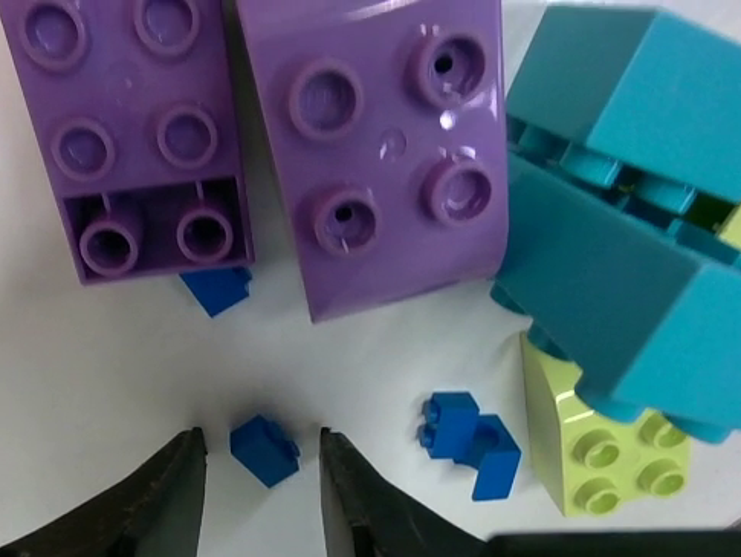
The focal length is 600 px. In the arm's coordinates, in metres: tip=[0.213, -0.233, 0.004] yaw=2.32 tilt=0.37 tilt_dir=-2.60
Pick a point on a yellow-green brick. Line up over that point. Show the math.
Yellow-green brick: at (595, 462)
Where the gripper would land: (260, 442)
Gap right in the picture ~ 0.079 m
Gap up in the picture ~ 0.001 m
Picture right, in the arm's axes = (cos(yaw), sin(yaw)) = (cos(2.32), sin(2.32)) = (-0.681, 0.732)
Picture up, in the arm's axes = (-sin(yaw), cos(yaw)) = (-0.732, -0.681)
Move = gap right * picture right + gap up * picture up = 0.079 * (-0.681, 0.732) + 0.001 * (-0.732, -0.681) = (-0.055, 0.057) m
New position = tip + move = (0.213, -0.233) + (-0.055, 0.057) = (0.158, -0.176) m
Distance to move = sqrt((-0.055)**2 + 0.057**2) = 0.079 m
Already lined up (within 0.02 m)? 0.079 >= 0.02, so no
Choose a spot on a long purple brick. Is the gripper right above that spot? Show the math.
Long purple brick: at (122, 77)
Where the gripper would land: (260, 442)
Gap right in the picture ~ -0.018 m
Gap up in the picture ~ 0.084 m
Picture right, in the arm's axes = (cos(yaw), sin(yaw)) = (cos(2.32), sin(2.32)) = (-0.681, 0.732)
Picture up, in the arm's axes = (-sin(yaw), cos(yaw)) = (-0.732, -0.681)
Move = gap right * picture right + gap up * picture up = -0.018 * (-0.681, 0.732) + 0.084 * (-0.732, -0.681) = (-0.049, -0.070) m
New position = tip + move = (0.213, -0.233) + (-0.049, -0.070) = (0.164, -0.303) m
Distance to move = sqrt((-0.049)**2 + (-0.070)**2) = 0.085 m
Lined up (within 0.02 m)? 0.085 >= 0.02, so no
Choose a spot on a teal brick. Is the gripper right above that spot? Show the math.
Teal brick: at (659, 314)
Where the gripper would land: (260, 442)
Gap right in the picture ~ 0.047 m
Gap up in the picture ~ 0.060 m
Picture right, in the arm's axes = (cos(yaw), sin(yaw)) = (cos(2.32), sin(2.32)) = (-0.681, 0.732)
Picture up, in the arm's axes = (-sin(yaw), cos(yaw)) = (-0.732, -0.681)
Move = gap right * picture right + gap up * picture up = 0.047 * (-0.681, 0.732) + 0.060 * (-0.732, -0.681) = (-0.076, -0.006) m
New position = tip + move = (0.213, -0.233) + (-0.076, -0.006) = (0.137, -0.239) m
Distance to move = sqrt((-0.076)**2 + (-0.006)**2) = 0.076 m
Lined up (within 0.02 m)? 0.076 >= 0.02, so no
